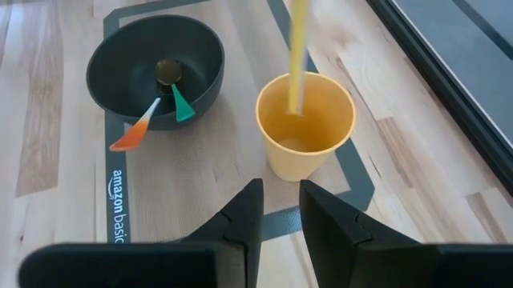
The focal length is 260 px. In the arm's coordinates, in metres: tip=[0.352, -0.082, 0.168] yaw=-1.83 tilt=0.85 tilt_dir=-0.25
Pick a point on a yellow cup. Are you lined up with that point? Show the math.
Yellow cup: pixel (305, 125)
Going straight down, the gripper lands at: (271, 246)
Error right in the picture ~ 0.039 m
Error up in the picture ~ 0.117 m
Picture right, in the arm's axes = (cos(yaw), sin(yaw)) = (cos(-1.83), sin(-1.83)) = (-0.256, -0.967)
Picture up, in the arm's axes = (-sin(yaw), cos(yaw)) = (0.967, -0.256)
Move = error right * picture right + error up * picture up = 0.039 * (-0.256, -0.967) + 0.117 * (0.967, -0.256) = (0.103, -0.068) m
Goal = tip + move = (0.352, -0.082) + (0.103, -0.068) = (0.455, -0.150) m
Distance to move = sqrt(0.103**2 + (-0.068)**2) = 0.123 m
Lined up (within 0.02 m)? 0.123 >= 0.02, so no
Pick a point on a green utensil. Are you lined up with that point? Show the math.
Green utensil: pixel (180, 105)
Going straight down, the gripper lands at: (271, 246)
Error right in the picture ~ -0.085 m
Error up in the picture ~ 0.113 m
Picture right, in the arm's axes = (cos(yaw), sin(yaw)) = (cos(-1.83), sin(-1.83)) = (-0.256, -0.967)
Picture up, in the arm's axes = (-sin(yaw), cos(yaw)) = (0.967, -0.256)
Move = error right * picture right + error up * picture up = -0.085 * (-0.256, -0.967) + 0.113 * (0.967, -0.256) = (0.131, 0.053) m
Goal = tip + move = (0.352, -0.082) + (0.131, 0.053) = (0.483, -0.029) m
Distance to move = sqrt(0.131**2 + 0.053**2) = 0.141 m
Lined up (within 0.02 m)? 0.141 >= 0.02, so no
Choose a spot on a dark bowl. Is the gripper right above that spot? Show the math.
Dark bowl: pixel (155, 68)
Going straight down, the gripper lands at: (271, 246)
Error right in the picture ~ -0.146 m
Error up in the picture ~ 0.211 m
Picture right, in the arm's axes = (cos(yaw), sin(yaw)) = (cos(-1.83), sin(-1.83)) = (-0.256, -0.967)
Picture up, in the arm's axes = (-sin(yaw), cos(yaw)) = (0.967, -0.256)
Move = error right * picture right + error up * picture up = -0.146 * (-0.256, -0.967) + 0.211 * (0.967, -0.256) = (0.241, 0.087) m
Goal = tip + move = (0.352, -0.082) + (0.241, 0.087) = (0.593, 0.005) m
Distance to move = sqrt(0.241**2 + 0.087**2) = 0.256 m
Lined up (within 0.02 m)? 0.256 >= 0.02, so no
